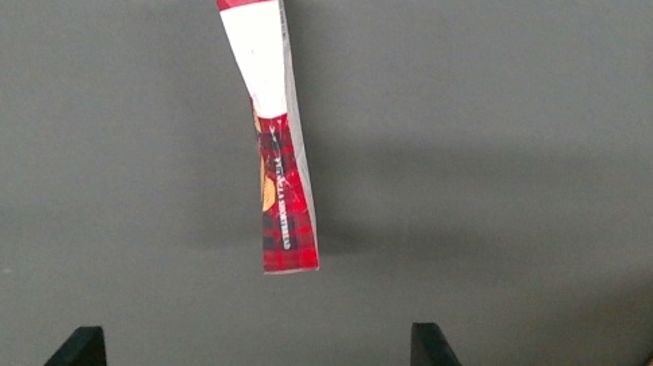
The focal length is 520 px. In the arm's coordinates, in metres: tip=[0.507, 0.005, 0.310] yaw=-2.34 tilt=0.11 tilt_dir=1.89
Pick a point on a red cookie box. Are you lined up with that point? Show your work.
Red cookie box: at (272, 128)
Where the gripper would land: (288, 160)
Error right in the picture: about -0.011 m
Error up in the picture: about 0.023 m
Picture right, in the arm's axes = (cos(yaw), sin(yaw)) = (cos(-2.34), sin(-2.34)) = (-0.696, -0.718)
Picture up, in the arm's axes = (-sin(yaw), cos(yaw)) = (0.718, -0.696)
Move = error right * picture right + error up * picture up = -0.011 * (-0.696, -0.718) + 0.023 * (0.718, -0.696) = (0.024, -0.008) m
Goal = tip + move = (0.507, 0.005) + (0.024, -0.008) = (0.531, -0.003) m
Distance to move = sqrt(0.024^2 + (-0.008)^2) = 0.025 m
Lined up (within 0.02 m)? 0.025 >= 0.02, so no
